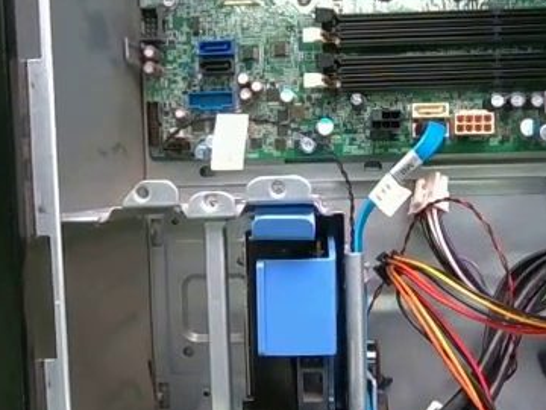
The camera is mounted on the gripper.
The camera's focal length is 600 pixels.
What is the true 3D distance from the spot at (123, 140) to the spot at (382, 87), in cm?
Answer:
Around 12.4 centimetres.
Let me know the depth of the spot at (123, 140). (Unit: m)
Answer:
Around 0.278 metres.
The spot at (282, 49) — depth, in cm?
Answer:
Around 29.1 centimetres.
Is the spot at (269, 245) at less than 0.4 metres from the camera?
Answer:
Yes.
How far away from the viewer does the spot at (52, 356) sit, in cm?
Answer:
Around 15.4 centimetres.
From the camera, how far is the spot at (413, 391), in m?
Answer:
Around 0.308 metres.
